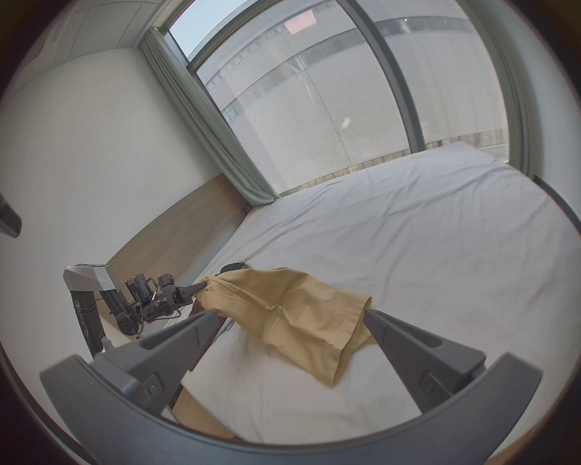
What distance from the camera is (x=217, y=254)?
3.562ft

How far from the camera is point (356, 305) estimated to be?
1.059 feet

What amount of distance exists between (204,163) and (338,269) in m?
1.50

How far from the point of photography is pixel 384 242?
46.9cm

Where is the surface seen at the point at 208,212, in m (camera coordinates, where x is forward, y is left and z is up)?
(1.207, 0.678, 0.168)

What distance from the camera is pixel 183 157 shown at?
1.13 m

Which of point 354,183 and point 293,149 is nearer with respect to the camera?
point 354,183

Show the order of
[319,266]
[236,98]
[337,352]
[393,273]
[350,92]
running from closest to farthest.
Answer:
[337,352] → [393,273] → [319,266] → [350,92] → [236,98]

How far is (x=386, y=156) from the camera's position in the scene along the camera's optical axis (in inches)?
42.42

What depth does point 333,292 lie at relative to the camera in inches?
14.85

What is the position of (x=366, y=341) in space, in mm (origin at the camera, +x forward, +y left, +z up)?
(278, -167, -237)

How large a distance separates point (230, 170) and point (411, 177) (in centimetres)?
137.8

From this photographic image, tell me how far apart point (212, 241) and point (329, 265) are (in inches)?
39.65

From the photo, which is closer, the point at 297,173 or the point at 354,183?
the point at 354,183

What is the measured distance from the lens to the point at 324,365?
264mm

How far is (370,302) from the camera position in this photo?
33.8 cm

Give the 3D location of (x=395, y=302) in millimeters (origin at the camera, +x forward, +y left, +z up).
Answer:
(309, -249, -166)

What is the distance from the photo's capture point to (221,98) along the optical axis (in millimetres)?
1116

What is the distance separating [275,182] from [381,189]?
1059 mm

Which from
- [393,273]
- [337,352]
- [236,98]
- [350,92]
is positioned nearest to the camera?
[337,352]

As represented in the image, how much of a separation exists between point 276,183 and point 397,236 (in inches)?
50.83

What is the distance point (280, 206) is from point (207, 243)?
650 millimetres

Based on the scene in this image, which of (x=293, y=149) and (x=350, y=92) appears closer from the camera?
(x=350, y=92)
